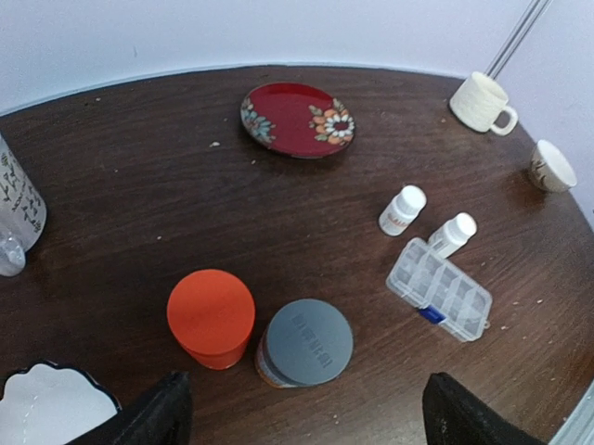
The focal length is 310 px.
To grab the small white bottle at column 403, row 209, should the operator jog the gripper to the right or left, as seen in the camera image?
right
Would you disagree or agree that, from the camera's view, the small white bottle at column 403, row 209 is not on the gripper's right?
disagree
